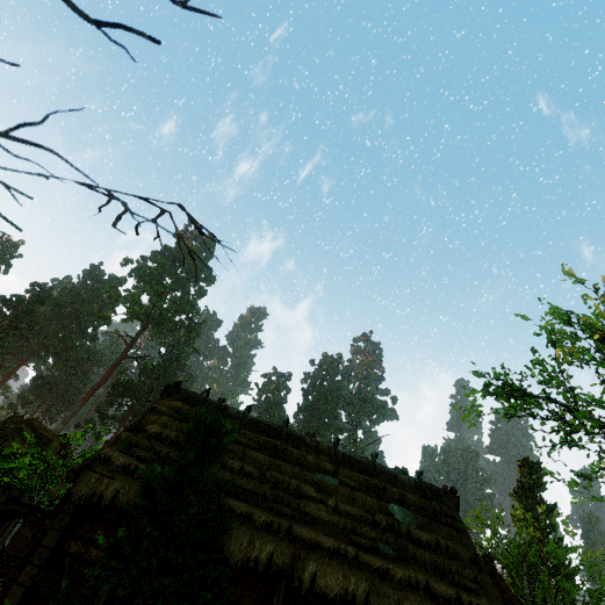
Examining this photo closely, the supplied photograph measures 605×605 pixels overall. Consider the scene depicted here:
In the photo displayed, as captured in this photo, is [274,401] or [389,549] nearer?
[389,549]

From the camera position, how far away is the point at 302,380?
76897 millimetres

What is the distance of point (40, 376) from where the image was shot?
61.0 meters

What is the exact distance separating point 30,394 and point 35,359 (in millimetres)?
6158

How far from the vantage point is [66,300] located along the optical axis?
222 feet

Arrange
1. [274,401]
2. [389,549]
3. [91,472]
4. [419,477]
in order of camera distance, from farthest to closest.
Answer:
[274,401], [419,477], [389,549], [91,472]

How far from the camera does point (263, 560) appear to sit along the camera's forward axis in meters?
9.93

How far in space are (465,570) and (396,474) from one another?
4.32 m

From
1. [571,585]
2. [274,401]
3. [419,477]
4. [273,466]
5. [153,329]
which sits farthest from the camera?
[274,401]

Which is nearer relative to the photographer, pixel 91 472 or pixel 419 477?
pixel 91 472

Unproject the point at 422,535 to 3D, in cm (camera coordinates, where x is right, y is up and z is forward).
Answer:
(382, -746, 1255)

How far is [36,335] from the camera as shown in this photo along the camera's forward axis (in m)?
65.6

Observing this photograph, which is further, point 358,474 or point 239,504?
point 358,474

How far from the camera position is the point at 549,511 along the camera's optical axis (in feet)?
135

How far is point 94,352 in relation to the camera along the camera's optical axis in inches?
2755

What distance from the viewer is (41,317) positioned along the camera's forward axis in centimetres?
6149

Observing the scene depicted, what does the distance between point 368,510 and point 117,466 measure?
8092mm

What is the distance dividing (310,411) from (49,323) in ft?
165

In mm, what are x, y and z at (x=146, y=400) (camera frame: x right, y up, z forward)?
(-27371, -16883, 66284)

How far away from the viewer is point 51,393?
207ft

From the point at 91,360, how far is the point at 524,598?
68.7m

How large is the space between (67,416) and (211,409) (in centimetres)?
5371

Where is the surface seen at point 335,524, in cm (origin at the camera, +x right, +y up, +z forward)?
(97, -670, 1183)
